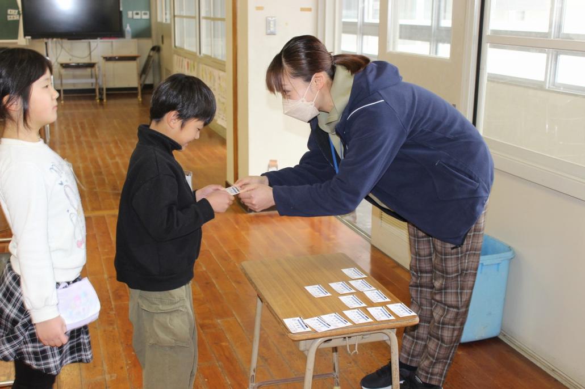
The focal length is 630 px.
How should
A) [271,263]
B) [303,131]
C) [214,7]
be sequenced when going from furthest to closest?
[214,7] > [303,131] > [271,263]

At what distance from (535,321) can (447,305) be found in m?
0.68

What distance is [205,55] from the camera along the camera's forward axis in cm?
770

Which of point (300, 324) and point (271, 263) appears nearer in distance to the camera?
point (300, 324)

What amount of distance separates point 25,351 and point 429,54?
7.85 feet

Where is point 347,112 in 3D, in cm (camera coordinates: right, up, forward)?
(16, 25, 187)

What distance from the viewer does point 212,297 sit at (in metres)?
3.25

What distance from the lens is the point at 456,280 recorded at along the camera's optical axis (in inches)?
85.5

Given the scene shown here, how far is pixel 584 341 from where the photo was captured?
2.38m

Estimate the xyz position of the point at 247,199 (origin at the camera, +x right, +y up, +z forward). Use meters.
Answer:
(-0.14, -0.02, 2.04)

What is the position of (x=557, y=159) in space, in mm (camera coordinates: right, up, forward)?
(1034, 139, 2443)

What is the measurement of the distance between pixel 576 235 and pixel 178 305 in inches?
60.7

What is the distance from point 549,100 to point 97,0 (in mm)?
9384

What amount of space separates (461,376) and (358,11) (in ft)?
8.35

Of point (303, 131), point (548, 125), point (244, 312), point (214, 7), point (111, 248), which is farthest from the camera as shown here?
point (214, 7)

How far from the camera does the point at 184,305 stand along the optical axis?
181 cm

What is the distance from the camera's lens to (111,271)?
11.7 ft

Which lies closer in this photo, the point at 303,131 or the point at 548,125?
the point at 548,125

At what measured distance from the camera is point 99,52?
35.2 feet

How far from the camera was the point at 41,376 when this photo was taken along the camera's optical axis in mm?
1703

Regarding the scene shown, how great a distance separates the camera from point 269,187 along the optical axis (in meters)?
2.02

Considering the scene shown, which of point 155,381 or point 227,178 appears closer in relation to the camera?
point 155,381

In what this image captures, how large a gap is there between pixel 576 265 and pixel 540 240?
7.8 inches
